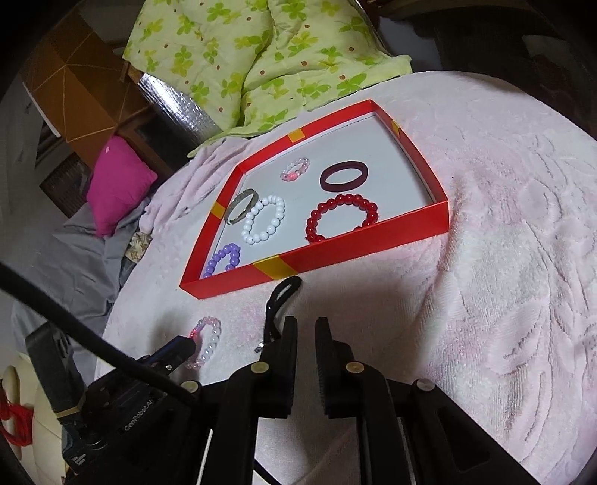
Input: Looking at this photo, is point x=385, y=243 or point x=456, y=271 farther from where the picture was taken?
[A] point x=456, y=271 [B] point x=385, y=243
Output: B
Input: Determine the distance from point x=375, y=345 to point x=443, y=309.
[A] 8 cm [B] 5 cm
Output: B
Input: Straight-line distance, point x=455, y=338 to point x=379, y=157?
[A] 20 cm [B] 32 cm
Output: A
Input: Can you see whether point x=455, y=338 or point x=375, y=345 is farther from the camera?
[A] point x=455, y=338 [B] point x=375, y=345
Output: B
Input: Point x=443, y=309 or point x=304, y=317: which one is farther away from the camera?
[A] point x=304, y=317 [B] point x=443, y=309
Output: A
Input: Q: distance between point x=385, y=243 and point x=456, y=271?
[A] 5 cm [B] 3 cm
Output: A
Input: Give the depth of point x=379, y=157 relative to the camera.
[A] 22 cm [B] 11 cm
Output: A
